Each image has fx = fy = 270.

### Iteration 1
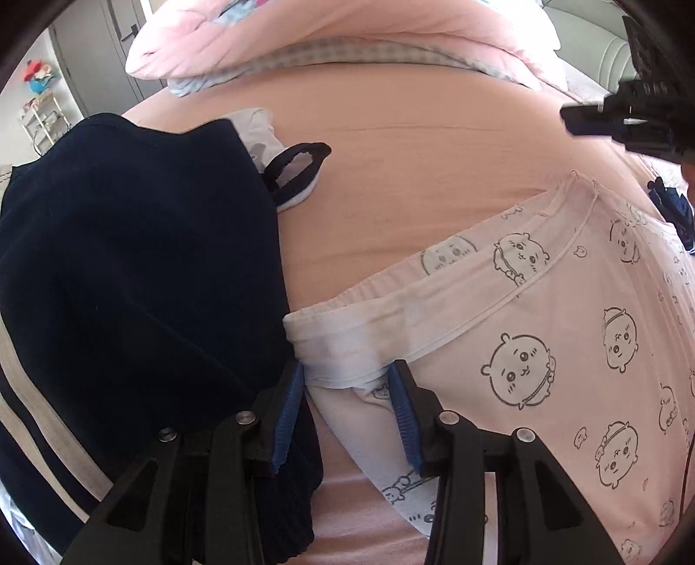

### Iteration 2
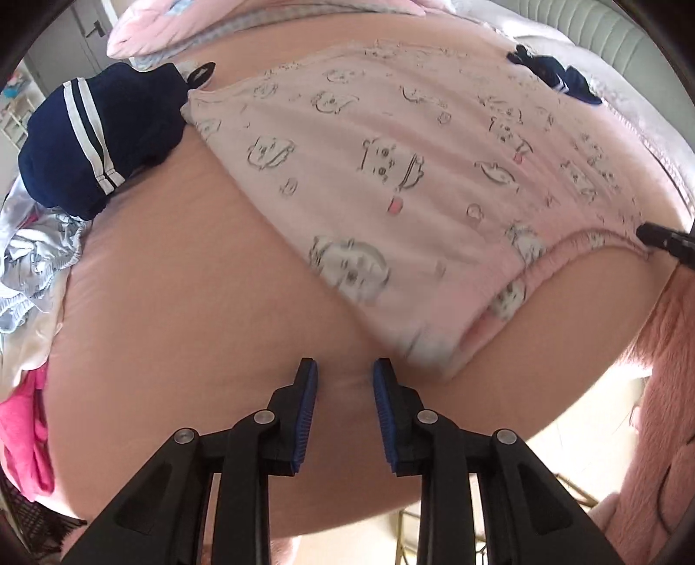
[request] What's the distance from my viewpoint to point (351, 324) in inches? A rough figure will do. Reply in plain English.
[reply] From the lens, point (351, 324) is about 4 inches away.
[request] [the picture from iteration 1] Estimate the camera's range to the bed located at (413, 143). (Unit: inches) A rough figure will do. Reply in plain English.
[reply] Relative to the camera, the bed located at (413, 143) sits at a depth of 7 inches.
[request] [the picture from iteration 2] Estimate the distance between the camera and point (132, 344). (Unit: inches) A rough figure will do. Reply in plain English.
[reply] The range from the camera to point (132, 344) is 5 inches.
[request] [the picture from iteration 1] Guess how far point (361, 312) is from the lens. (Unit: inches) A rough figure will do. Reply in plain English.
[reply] Point (361, 312) sits 4 inches from the camera.
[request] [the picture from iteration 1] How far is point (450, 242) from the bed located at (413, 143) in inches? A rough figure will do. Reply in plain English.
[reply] The distance of point (450, 242) from the bed located at (413, 143) is about 4 inches.
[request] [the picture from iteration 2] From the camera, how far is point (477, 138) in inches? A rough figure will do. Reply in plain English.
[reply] The camera's distance to point (477, 138) comes out to 6 inches.
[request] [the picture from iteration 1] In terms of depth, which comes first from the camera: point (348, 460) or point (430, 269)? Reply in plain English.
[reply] Comparing point (348, 460) with point (430, 269), the nearer to the camera is point (348, 460).
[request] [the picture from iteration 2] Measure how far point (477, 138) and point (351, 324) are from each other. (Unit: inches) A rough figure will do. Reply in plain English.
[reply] The Euclidean distance from point (477, 138) to point (351, 324) measures 6 inches.
